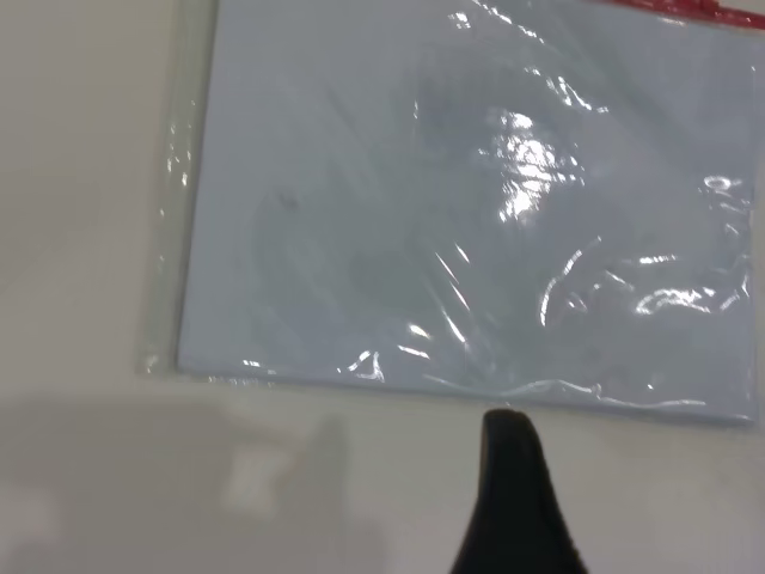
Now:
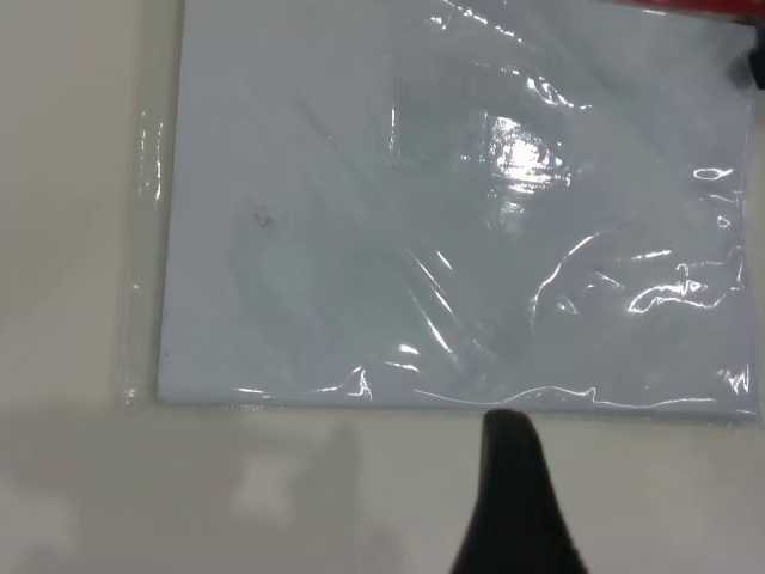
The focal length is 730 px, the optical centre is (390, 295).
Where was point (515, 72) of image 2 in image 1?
[536, 72]
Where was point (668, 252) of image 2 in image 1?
[676, 258]
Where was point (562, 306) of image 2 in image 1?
[571, 304]
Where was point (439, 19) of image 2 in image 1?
[464, 17]
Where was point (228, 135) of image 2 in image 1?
[255, 118]
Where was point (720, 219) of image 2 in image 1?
[727, 227]
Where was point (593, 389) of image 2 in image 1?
[598, 385]
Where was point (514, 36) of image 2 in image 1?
[536, 36]
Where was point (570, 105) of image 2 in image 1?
[588, 107]
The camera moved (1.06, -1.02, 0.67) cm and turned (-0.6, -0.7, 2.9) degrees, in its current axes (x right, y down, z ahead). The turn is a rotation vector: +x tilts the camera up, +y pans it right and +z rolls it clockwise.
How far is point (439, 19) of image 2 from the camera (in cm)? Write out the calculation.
Match in image 1: (464, 17)
Lens distortion: small
Without the rotation = (464, 17) rotated by (0.6, 0.7, -2.9) degrees = (459, 4)
Shift in x = 459 - 439 = 20 px
Pixels from centre = 459 - 390 = 69 px
Depth = (focal length × move right - pixels from centre × move ahead) / shift = (730 × 1.06 - 69 × 0.67) / 20 = (773.8 - 46.23) / 20 = 727.57 / 20 = 36.4 cm
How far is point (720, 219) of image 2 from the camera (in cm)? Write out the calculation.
Match in image 1: (727, 227)
Lens distortion: small
Without the rotation = (727, 227) rotated by (0.6, 0.7, -2.9) degrees = (734, 202)
Shift in y = 202 - 219 = -17 px
Pixels from centre = 202 - 295 = -93 px
Depth = (focal length × move down - pixels from centre × move ahead) / shift = (730 × (-1.02) - (-93) × 0.67) / (-17) = (-744.6 - (-62.31)) / (-17) = -682.29 / (-17) = 40.1 cm
